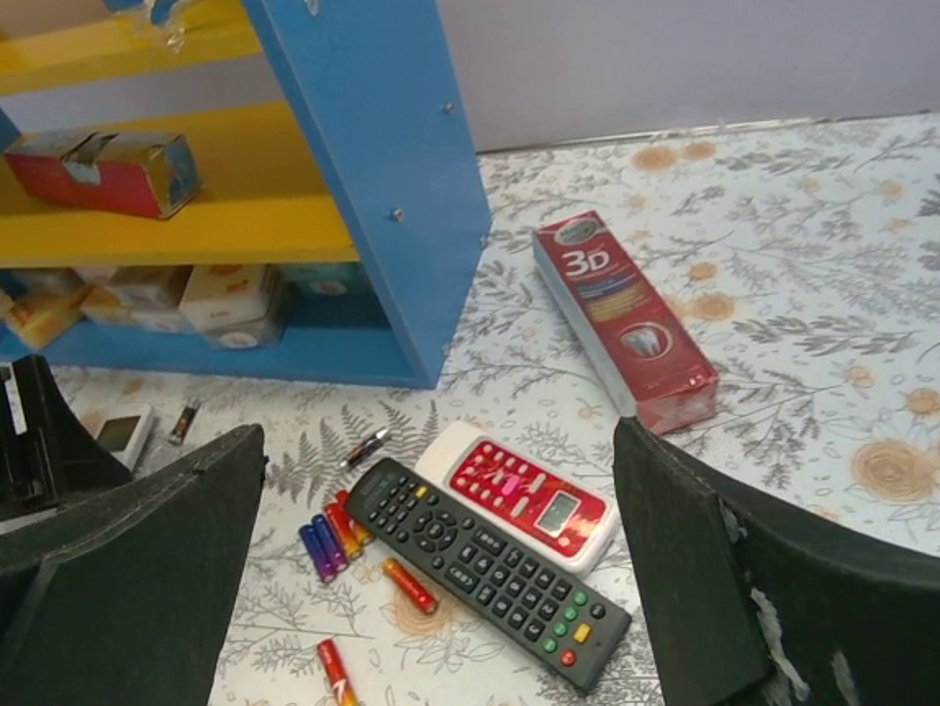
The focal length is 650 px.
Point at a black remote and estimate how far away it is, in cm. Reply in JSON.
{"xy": [572, 628], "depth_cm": 33.8}
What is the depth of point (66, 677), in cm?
7.2
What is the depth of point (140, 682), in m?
0.090
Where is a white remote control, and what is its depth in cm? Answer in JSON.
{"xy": [562, 520], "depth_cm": 37.9}
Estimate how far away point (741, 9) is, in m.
0.548
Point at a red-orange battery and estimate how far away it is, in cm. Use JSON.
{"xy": [408, 585], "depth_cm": 38.5}
